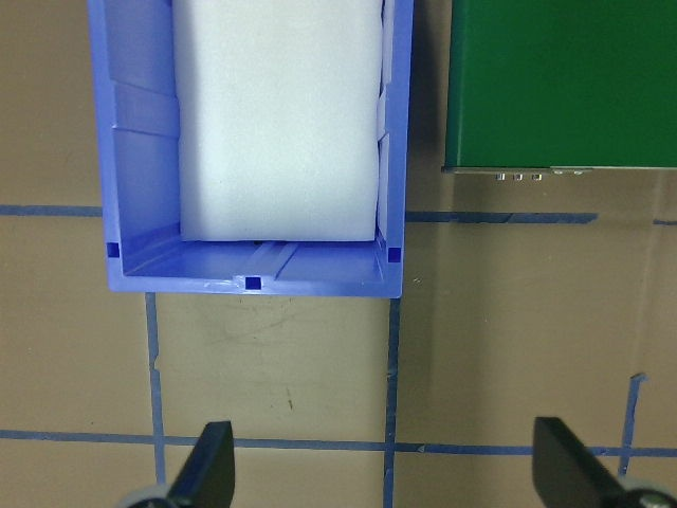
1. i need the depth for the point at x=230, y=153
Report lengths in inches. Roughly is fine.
Roughly 16 inches
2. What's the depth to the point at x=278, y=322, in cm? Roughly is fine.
Roughly 48 centimeters
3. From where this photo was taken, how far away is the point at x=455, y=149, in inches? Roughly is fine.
Roughly 15 inches
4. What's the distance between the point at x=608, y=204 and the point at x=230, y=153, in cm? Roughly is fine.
Roughly 34 centimeters
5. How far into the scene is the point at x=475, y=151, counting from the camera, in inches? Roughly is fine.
Roughly 15 inches
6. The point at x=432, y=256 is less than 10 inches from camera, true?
Nope
